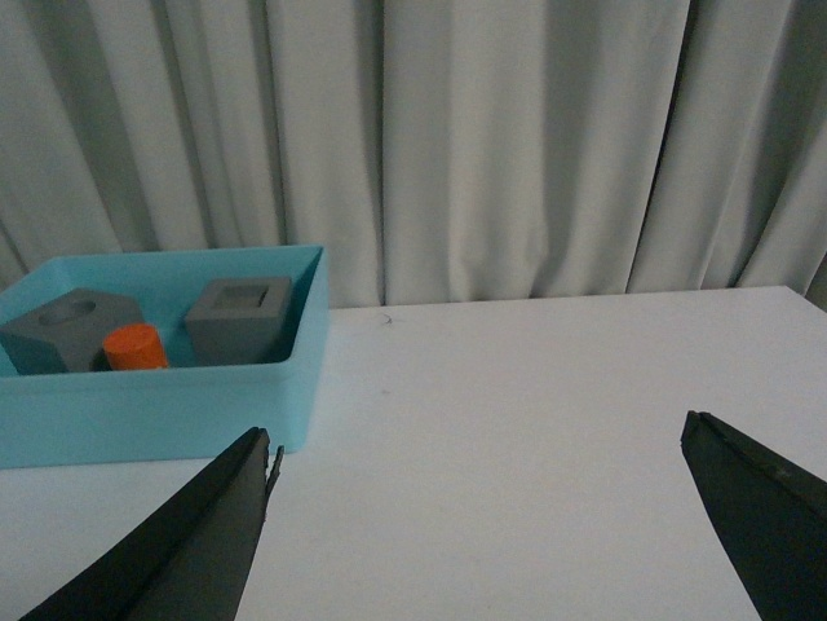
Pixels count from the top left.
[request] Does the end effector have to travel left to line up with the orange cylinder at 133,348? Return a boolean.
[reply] True
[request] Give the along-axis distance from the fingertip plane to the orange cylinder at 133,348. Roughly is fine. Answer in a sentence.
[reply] In the pointing direction, the distance still to close between the jaws and the orange cylinder at 133,348 is 31 cm.
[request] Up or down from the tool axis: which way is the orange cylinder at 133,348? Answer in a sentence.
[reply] For pointing at the orange cylinder at 133,348, the required vertical shift in the gripper's frame is down.
